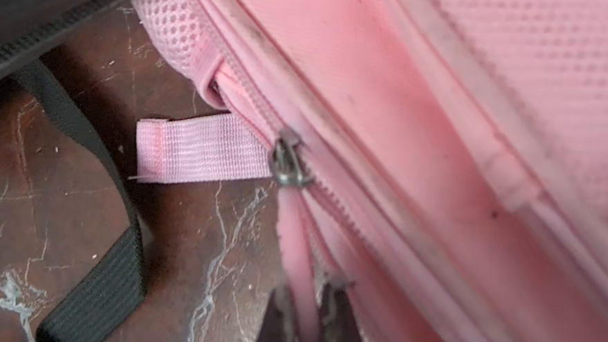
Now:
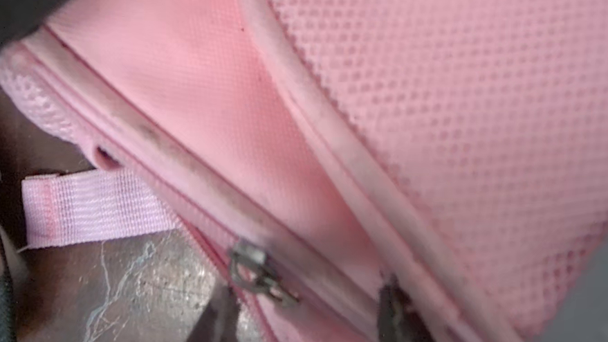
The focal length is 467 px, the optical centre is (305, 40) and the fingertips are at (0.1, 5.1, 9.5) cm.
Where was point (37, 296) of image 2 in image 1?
[161, 255]
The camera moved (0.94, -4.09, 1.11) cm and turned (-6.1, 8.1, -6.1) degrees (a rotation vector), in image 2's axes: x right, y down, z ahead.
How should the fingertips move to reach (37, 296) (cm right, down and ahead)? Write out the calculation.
In image 1: (161, 255)
Lens distortion: small
Corrected for the turn = (161, 255) rotated by (6.1, -8.1, 6.1) degrees = (72, 188)
Disparity in y = 188 − 296 = -108 px
Pixels from centre = 188 − 40 = 148 px
Depth = (focal length × move down − pixels from centre × move ahead) / disparity = (467 × (-4.09) − 148 × 1.11) / (-108) = (-1910.03 − 164.28) / (-108) = -2074.31 / (-108) = 19.2 cm
Right of the camera ≈ -11.0 cm
Down from the camera ≈ 9.8 cm
Offset = (right, down, depth) − fingertips = (-11.0, 9.8, 19.2) − (0.1, 5.1, 9.5) = (-11.1, 4.7, 9.7) cm
Between the fingers? no
